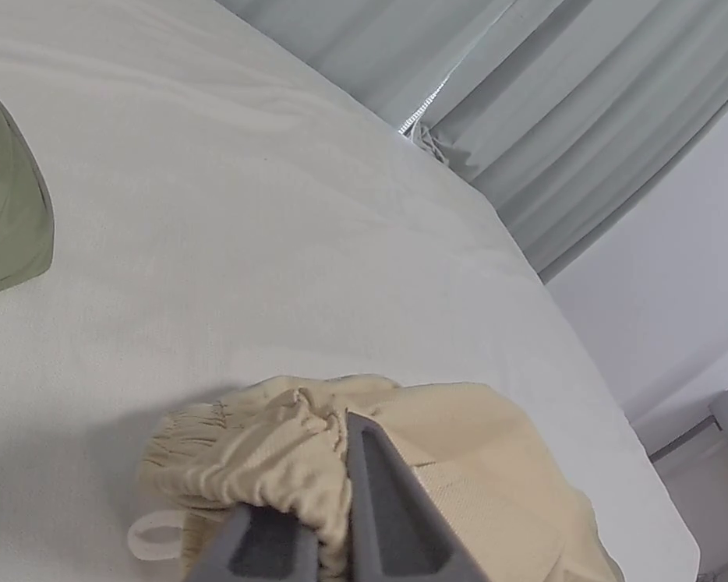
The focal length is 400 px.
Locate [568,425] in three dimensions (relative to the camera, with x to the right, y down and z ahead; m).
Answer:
(0.341, 0.232, 0.646)

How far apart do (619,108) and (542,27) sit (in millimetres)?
606

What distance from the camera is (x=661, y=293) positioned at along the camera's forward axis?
1.80 meters

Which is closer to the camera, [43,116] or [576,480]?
[43,116]

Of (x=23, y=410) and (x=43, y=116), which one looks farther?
(x=43, y=116)

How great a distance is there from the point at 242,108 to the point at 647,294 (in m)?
2.11

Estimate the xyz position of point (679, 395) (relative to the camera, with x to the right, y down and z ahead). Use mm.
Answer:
(1795, 663, 2018)

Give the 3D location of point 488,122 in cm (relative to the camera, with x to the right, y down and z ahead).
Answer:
(46.0, -59.0, 134.8)

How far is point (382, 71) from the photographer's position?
3.724 ft

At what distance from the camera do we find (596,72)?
4.290ft

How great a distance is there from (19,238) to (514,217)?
1.85m

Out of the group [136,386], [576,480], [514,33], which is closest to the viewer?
[136,386]

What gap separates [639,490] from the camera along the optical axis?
737 mm

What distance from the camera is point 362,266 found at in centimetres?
47.6

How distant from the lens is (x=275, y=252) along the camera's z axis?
37.3 centimetres

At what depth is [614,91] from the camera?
1.36 m

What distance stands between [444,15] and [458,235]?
70.0cm

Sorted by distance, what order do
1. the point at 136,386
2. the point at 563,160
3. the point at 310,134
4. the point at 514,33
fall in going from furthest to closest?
1. the point at 563,160
2. the point at 514,33
3. the point at 310,134
4. the point at 136,386

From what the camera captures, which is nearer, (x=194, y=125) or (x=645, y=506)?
(x=194, y=125)

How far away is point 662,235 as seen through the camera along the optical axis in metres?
1.80

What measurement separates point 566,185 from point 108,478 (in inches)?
75.72

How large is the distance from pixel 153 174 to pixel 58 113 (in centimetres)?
9.7

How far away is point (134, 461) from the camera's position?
180 millimetres
